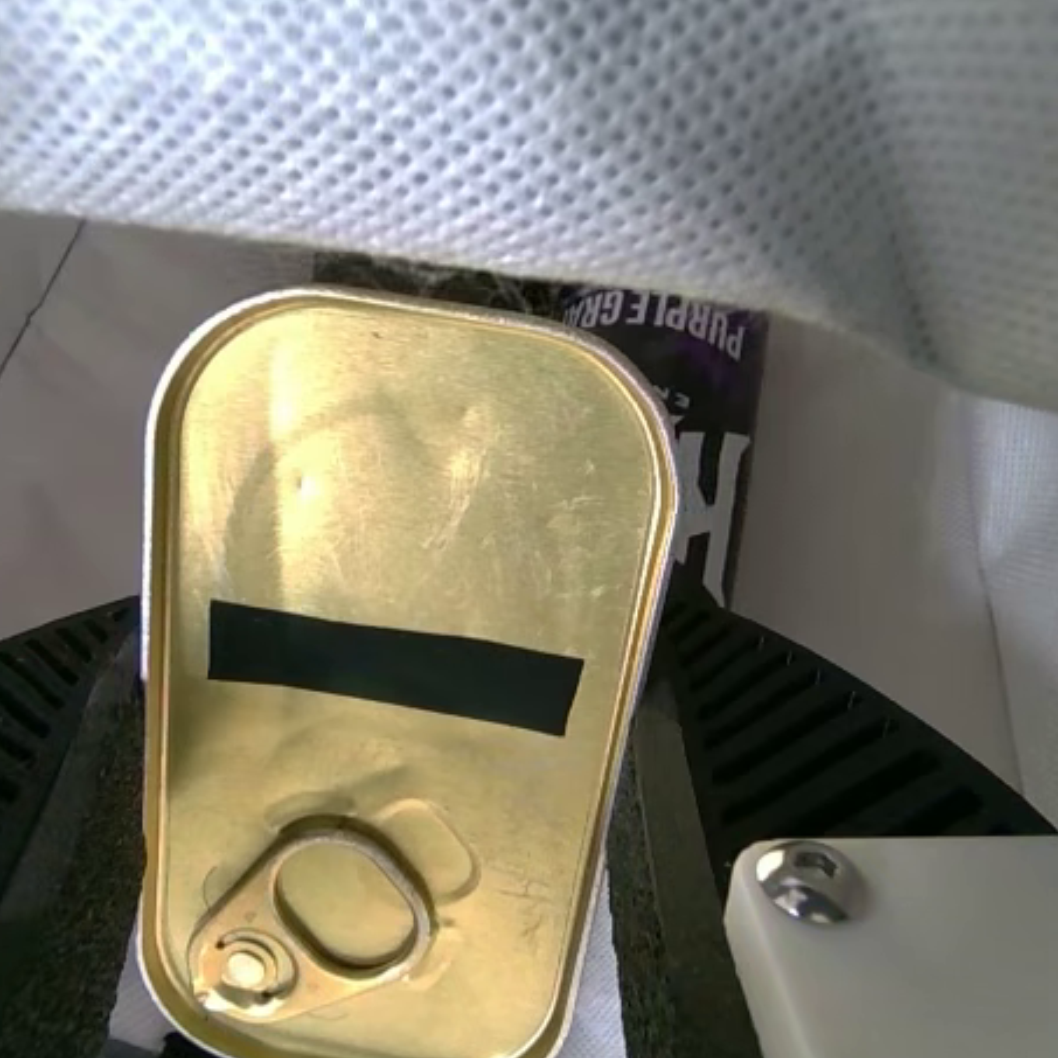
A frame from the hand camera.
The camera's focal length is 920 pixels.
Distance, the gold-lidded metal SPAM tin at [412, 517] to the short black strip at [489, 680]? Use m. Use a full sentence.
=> The real-world distance between the gold-lidded metal SPAM tin at [412, 517] and the short black strip at [489, 680] is approximately 0.019 m.
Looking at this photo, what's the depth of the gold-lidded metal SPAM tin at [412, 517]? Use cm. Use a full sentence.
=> The camera is separated from the gold-lidded metal SPAM tin at [412, 517] by 9.4 cm.
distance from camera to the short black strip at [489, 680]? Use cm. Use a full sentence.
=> The short black strip at [489, 680] appears at a camera distance of 9.7 cm.
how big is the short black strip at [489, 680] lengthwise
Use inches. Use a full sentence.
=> The longest measurement of the short black strip at [489, 680] is around 1.5 in.
